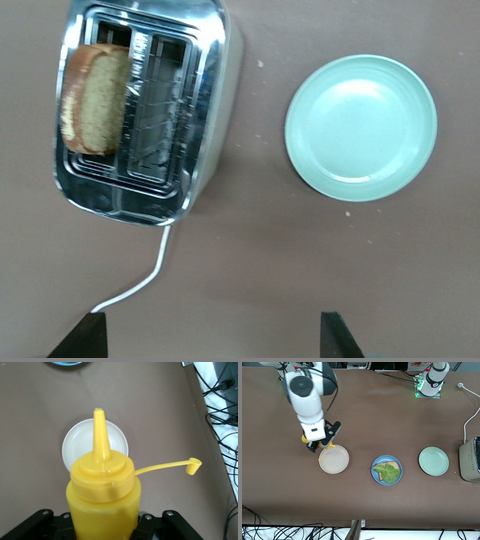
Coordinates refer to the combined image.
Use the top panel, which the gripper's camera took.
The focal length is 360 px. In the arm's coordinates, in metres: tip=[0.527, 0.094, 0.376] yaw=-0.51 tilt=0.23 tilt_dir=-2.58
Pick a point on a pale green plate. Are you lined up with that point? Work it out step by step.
Pale green plate: pixel (362, 128)
Going straight down, the gripper lands at: (259, 150)
Error right in the image ~ 0.144 m
Error up in the image ~ 0.034 m
Image right, in the arm's axes = (cos(yaw), sin(yaw)) = (cos(-0.51), sin(-0.51)) = (0.873, -0.488)
Image up, in the arm's axes = (-sin(yaw), cos(yaw)) = (0.488, 0.873)
Move = error right * image right + error up * image up = 0.144 * (0.873, -0.488) + 0.034 * (0.488, 0.873) = (0.142, -0.041) m
Target = tip + move = (0.527, 0.094) + (0.142, -0.041) = (0.669, 0.053) m
Distance to move = sqrt(0.142**2 + (-0.041)**2) = 0.148 m
Lined up (within 0.02 m)? 0.148 >= 0.02, so no
